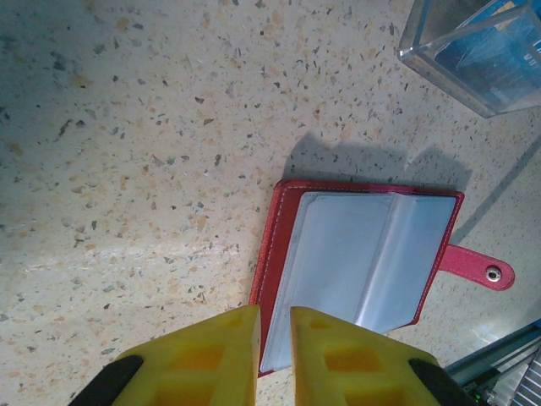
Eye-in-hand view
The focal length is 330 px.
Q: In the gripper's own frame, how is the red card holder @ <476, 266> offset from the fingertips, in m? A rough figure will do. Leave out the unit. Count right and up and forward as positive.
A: (+0.14, -0.08, +0.12)
